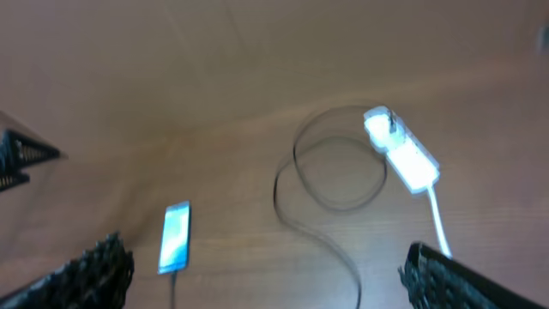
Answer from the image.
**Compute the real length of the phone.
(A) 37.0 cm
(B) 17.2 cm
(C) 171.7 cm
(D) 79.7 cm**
(B)

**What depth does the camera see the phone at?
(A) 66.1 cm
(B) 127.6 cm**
(A)

